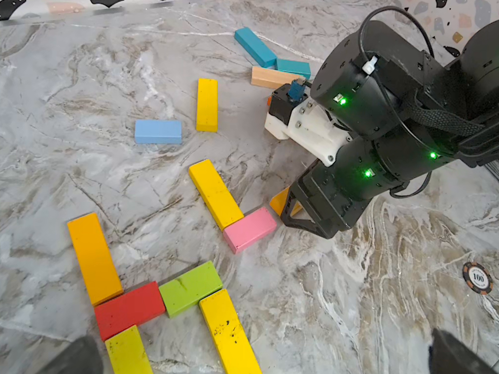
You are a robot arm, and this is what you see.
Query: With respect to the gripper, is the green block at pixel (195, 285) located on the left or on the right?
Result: Left for the green block at pixel (195, 285).
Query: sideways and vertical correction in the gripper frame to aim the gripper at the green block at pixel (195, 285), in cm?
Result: In the gripper frame, pointing the fingers straight at the green block at pixel (195, 285) calls for a shift of 7.0 centimetres to the left and 17.4 centimetres down.
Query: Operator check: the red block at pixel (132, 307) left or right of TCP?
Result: Easy: left.
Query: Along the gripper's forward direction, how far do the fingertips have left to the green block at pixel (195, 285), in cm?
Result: The green block at pixel (195, 285) is 19.2 centimetres ahead.
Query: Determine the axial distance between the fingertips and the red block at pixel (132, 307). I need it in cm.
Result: About 16.6 centimetres, forward only.
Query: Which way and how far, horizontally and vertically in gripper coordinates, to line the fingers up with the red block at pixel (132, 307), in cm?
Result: Aligning the claw with the red block at pixel (132, 307) in the tool frame takes 12.6 centimetres to the left and 17.5 centimetres down.
